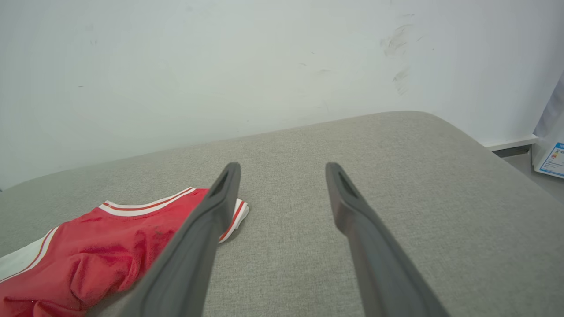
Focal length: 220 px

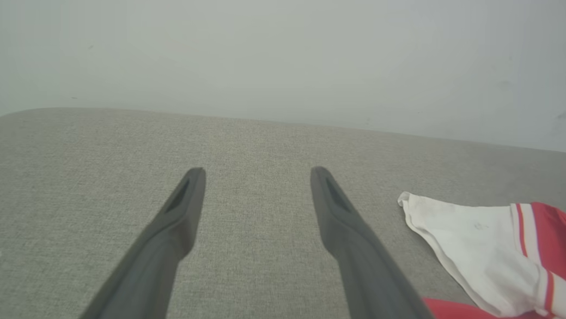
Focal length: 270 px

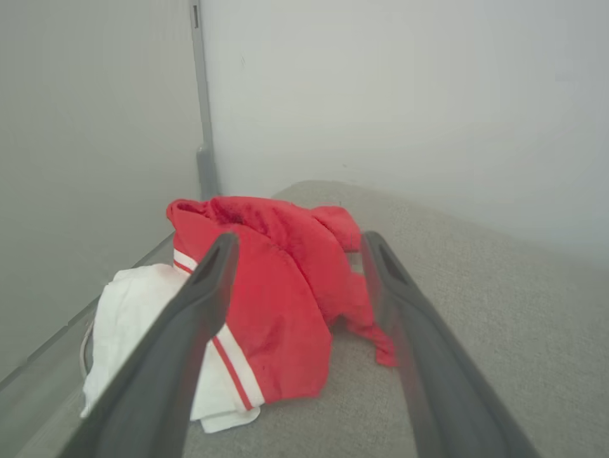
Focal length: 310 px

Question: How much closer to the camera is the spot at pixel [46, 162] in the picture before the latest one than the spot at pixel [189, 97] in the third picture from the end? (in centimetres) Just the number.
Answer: 32.1

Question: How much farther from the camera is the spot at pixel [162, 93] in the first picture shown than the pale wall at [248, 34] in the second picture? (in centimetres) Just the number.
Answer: 9.1

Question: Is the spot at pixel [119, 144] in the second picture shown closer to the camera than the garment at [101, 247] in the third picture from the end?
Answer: No

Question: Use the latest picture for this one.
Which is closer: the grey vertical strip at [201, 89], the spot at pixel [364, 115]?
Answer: spot at pixel [364, 115]

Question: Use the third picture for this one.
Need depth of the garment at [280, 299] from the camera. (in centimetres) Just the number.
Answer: 20.7

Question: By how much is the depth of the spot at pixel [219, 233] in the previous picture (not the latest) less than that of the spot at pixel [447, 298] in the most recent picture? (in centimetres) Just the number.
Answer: 7.0

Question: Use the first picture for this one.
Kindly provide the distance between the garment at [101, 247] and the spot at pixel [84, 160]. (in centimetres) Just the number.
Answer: 63.9

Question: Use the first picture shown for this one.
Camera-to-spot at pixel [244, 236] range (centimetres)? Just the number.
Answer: 25.1

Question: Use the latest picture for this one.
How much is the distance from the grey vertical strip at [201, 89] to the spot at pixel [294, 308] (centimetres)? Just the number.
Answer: 60.7

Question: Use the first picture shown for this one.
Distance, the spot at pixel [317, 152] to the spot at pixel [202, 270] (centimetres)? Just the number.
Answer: 31.6

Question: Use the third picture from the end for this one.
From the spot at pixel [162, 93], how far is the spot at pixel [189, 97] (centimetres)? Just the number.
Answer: 7.1

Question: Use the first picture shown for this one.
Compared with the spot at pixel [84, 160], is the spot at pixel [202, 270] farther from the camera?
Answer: No

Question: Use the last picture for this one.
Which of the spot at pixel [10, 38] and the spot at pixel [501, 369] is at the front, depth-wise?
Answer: spot at pixel [501, 369]

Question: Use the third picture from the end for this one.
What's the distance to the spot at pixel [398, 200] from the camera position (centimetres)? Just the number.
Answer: 26.2

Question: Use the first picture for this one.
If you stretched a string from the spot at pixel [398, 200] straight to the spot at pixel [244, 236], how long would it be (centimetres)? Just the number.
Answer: 19.2

